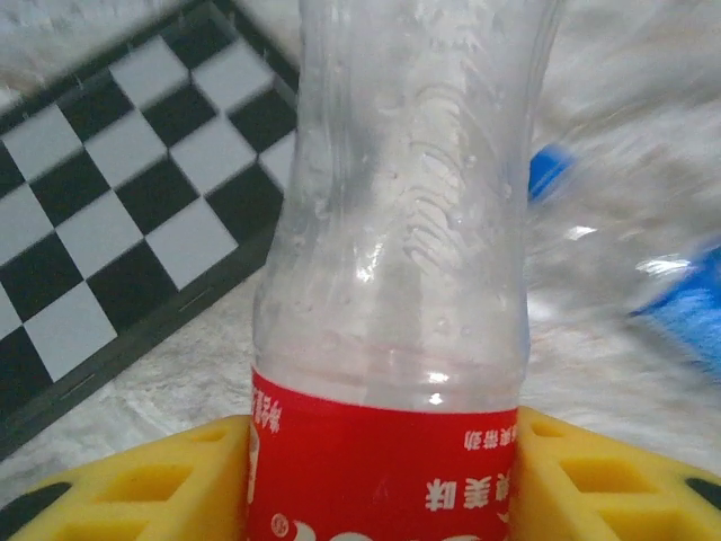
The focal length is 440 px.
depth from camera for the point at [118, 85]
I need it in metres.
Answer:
0.284m, roughly.
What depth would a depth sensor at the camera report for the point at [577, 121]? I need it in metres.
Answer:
It's roughly 0.300m from the lens.
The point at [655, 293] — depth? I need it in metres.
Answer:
Its depth is about 0.262m.
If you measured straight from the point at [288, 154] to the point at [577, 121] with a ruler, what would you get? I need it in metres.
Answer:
About 0.197m.
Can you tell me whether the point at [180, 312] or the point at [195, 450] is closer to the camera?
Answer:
That's the point at [195, 450].
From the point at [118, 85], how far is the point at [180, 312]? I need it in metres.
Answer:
Looks like 0.157m.
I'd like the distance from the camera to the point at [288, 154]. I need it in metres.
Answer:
The depth is 0.261m.
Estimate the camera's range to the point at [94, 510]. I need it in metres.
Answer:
Roughly 0.057m from the viewpoint.
